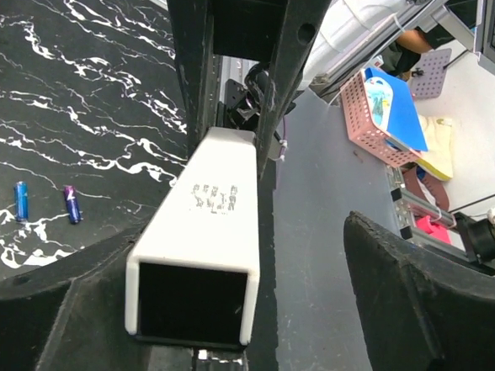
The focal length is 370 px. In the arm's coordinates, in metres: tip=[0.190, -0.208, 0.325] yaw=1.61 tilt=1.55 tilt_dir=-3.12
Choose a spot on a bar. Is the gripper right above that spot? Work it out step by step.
Bar: pixel (209, 219)
Where the gripper would land: (62, 351)
Gap right in the picture ≈ -0.036 m, after correcting for the viewing angle (in raw pixels, the point is right of the landing spot)
Gap up in the picture ≈ -0.028 m, after correcting for the viewing angle (in raw pixels, the point is above the landing spot)
Picture right, in the arm's axes = (cos(yaw), sin(yaw)) = (cos(1.61), sin(1.61)) = (-0.039, 0.999)
Picture up, in the arm's axes = (-sin(yaw), cos(yaw)) = (-0.999, -0.039)
Move = gap right · picture right + gap up · picture up = -0.036 · (-0.039, 0.999) + (-0.028) · (-0.999, -0.039) = (0.029, -0.035) m
Target = tip + move = (0.190, -0.208) + (0.029, -0.035) = (0.219, -0.243) m
Length of the move = √(0.029² + (-0.035)²) = 0.045 m
Lined up (within 0.02 m)? 0.045 ≥ 0.02, so no
